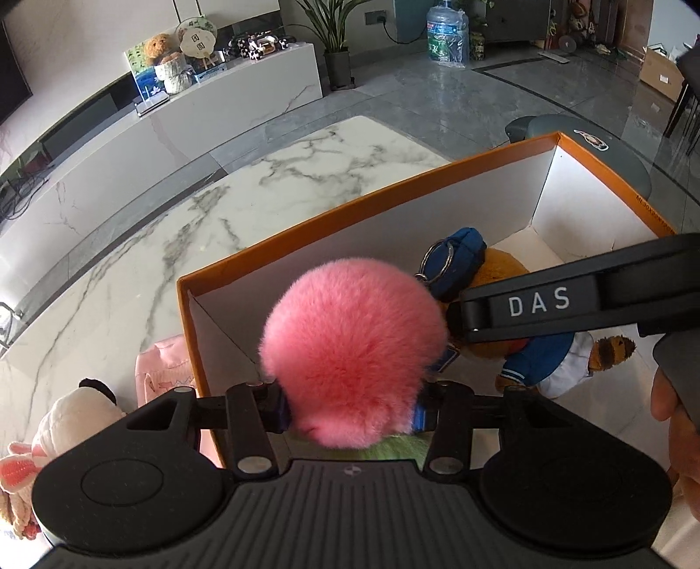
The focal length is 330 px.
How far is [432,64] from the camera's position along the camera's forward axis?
1.609 metres

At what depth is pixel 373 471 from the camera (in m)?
0.059

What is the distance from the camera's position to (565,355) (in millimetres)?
147

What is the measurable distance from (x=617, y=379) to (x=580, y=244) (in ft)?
0.396

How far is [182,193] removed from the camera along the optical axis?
43.23 inches

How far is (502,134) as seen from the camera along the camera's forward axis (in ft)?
3.642

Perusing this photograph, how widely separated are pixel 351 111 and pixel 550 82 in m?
1.420

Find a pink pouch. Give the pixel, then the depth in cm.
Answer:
[162,372], 21.1 cm

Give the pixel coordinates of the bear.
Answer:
[499, 271]

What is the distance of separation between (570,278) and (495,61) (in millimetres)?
2446

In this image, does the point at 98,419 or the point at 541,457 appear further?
the point at 98,419

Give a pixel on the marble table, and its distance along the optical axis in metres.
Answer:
(175, 245), 0.337 metres

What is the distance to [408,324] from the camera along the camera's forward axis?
0.359ft

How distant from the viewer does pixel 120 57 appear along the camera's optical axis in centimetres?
84.2

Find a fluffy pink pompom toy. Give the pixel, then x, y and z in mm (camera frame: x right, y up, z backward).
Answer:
[350,345], at (0, -17, -106)

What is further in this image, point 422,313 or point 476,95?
point 476,95

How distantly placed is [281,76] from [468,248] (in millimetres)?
1438

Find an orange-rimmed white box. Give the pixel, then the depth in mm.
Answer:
[350, 205], 168 mm

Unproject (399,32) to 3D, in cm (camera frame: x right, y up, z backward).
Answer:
(30.6, 167.8, -159.8)

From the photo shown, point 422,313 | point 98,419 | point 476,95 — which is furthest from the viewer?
point 476,95

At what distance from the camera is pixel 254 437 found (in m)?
0.071

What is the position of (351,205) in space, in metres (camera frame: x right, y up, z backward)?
(0.000, 0.045, -0.168)
